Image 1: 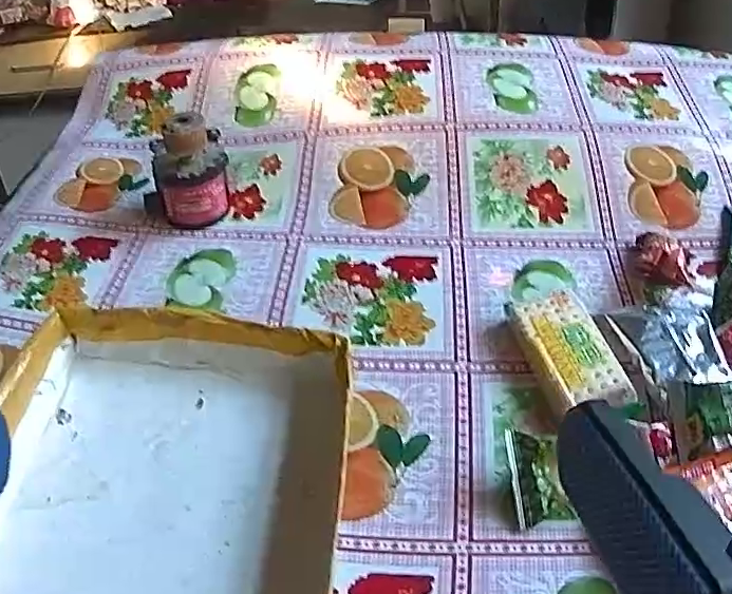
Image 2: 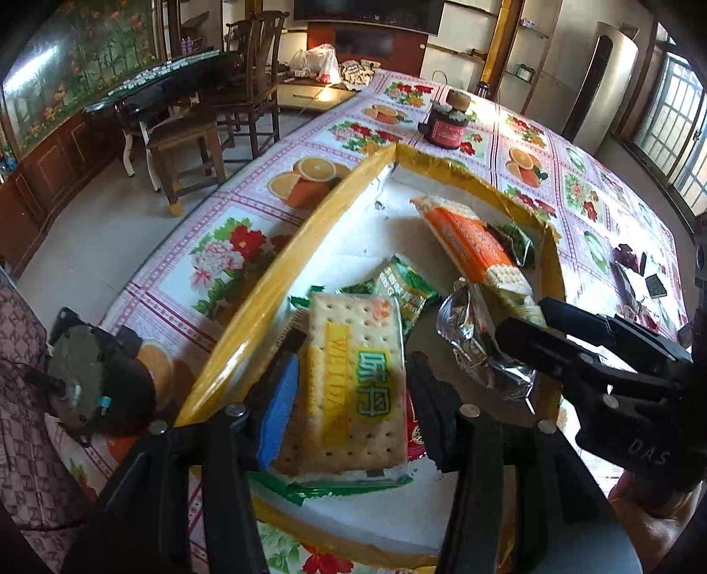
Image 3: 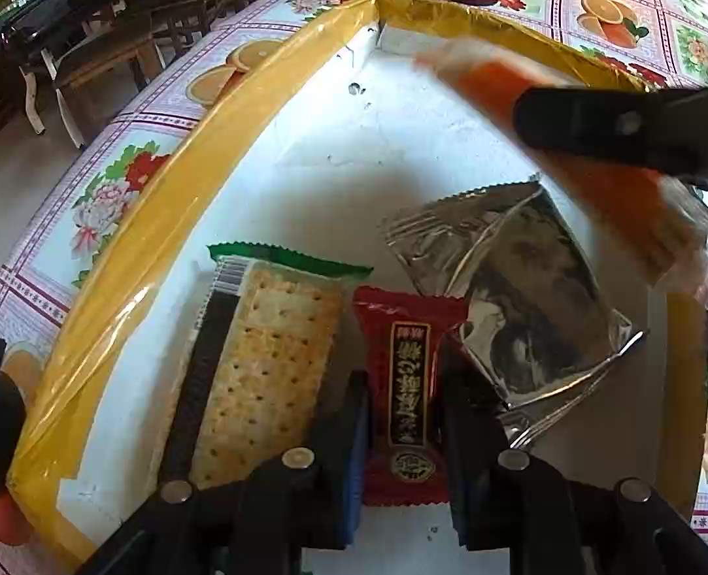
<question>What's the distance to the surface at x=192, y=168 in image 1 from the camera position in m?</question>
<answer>0.467</answer>
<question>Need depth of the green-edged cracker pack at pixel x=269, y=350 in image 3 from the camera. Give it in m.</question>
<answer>0.117</answer>
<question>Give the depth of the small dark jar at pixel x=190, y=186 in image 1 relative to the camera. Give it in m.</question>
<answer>0.469</answer>
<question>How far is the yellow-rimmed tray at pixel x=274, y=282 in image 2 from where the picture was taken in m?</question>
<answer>0.142</answer>
